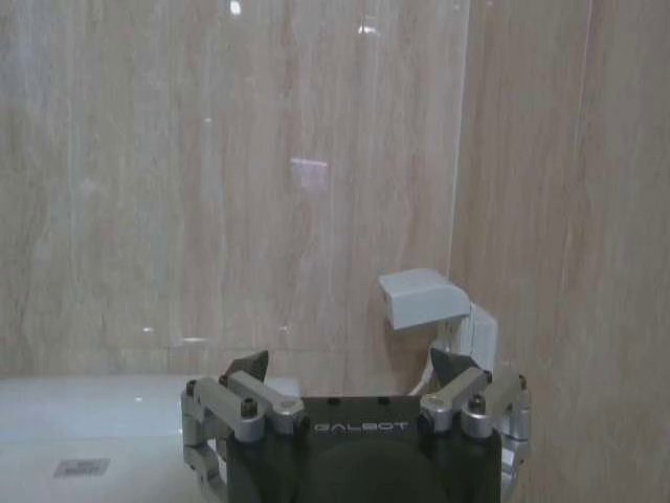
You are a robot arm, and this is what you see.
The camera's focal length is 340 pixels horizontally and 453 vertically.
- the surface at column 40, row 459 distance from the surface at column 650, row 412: 21.1 inches
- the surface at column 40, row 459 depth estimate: 12.3 inches
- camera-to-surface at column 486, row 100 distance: 20.3 inches
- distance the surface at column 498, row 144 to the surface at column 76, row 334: 26.4 inches
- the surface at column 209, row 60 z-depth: 20.1 inches
